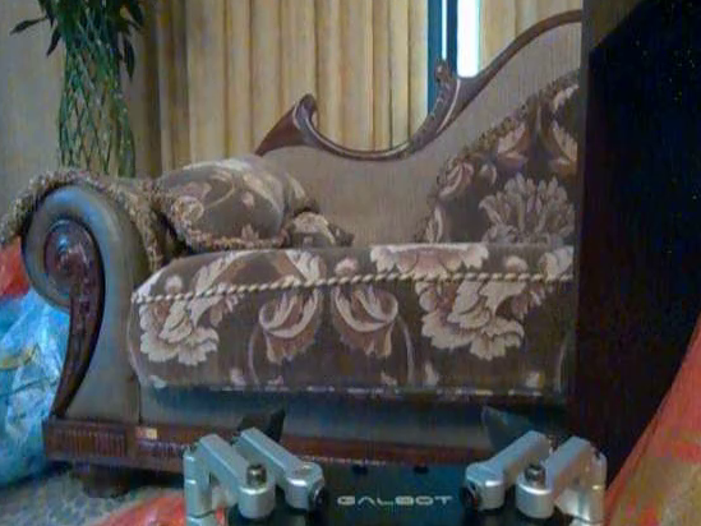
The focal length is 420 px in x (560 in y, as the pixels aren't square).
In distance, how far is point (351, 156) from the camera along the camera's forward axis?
5.855ft

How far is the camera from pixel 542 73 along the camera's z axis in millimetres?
1608

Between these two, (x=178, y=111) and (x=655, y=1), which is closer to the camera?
(x=655, y=1)

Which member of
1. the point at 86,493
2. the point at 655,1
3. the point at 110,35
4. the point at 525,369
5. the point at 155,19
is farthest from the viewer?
the point at 155,19

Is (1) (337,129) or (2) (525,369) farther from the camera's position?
(1) (337,129)

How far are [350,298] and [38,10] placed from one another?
7.366 feet

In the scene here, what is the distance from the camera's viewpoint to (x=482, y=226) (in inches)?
52.48

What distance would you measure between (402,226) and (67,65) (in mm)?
1567

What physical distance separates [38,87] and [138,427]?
2.014 meters

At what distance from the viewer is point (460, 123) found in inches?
67.14

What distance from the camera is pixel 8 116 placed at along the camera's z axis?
217.6 centimetres

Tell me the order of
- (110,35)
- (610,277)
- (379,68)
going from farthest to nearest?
1. (379,68)
2. (110,35)
3. (610,277)

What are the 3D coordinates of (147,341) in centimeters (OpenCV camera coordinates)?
(-43.4, 12.7, 89.4)

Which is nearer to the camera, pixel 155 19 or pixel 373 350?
pixel 373 350

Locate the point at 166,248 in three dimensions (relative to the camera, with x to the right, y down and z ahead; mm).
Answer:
(-460, -27, 1054)

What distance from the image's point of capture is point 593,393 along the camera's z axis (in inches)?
17.75

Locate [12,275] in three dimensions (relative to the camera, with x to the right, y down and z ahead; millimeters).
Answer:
(-1071, 30, 1330)

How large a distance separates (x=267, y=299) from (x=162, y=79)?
2.166 meters

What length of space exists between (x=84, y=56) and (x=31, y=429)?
1.361 metres

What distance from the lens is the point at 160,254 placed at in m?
1.038

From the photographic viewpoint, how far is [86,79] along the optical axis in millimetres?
1902

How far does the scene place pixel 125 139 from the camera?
2.062 m

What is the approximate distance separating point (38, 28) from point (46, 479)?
1.944m
